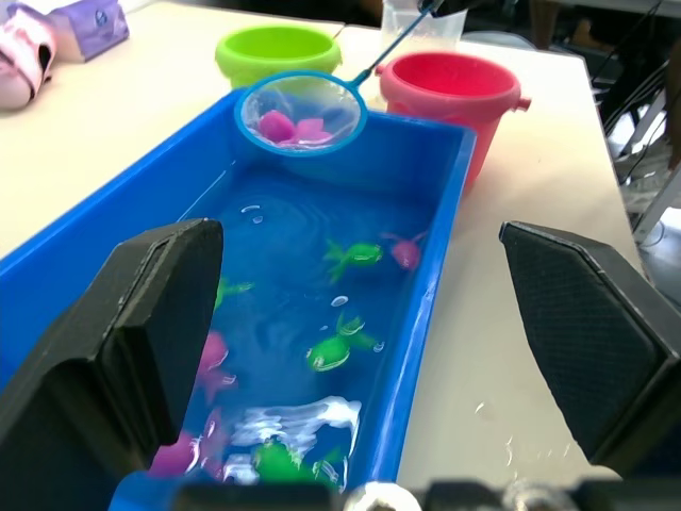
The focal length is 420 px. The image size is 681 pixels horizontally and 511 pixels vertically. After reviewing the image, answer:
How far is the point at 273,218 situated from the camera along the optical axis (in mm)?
308

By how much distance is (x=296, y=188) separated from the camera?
33.4 cm

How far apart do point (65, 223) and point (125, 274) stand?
0.173 metres

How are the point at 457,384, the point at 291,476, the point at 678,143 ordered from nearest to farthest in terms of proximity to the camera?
the point at 291,476, the point at 457,384, the point at 678,143

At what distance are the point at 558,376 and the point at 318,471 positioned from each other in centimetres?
13.3

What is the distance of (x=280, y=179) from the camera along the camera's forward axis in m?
0.342

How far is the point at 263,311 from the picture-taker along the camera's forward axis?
0.796 ft

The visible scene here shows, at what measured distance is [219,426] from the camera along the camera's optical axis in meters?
0.192

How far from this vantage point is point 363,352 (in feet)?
0.731

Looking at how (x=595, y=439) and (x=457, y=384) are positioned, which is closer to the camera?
(x=595, y=439)

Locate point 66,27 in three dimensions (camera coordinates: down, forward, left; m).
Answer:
(-0.292, 0.530, 0.353)

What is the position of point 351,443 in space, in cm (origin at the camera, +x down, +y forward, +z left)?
(8.6, 18.9, -0.5)

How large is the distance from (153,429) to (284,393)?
14.5cm

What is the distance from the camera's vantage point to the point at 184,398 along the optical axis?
0.073m

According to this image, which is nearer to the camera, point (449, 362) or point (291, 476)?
point (291, 476)

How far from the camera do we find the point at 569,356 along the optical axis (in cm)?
7.4

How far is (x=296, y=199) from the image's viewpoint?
12.77 inches

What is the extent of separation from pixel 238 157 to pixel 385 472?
0.272 metres

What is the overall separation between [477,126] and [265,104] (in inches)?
6.33

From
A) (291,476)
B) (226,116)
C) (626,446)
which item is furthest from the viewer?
(226,116)

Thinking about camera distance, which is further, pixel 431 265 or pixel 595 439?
pixel 431 265

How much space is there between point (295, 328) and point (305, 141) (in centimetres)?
10.6

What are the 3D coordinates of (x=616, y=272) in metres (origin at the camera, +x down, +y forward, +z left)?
(0.003, 0.067, -0.045)
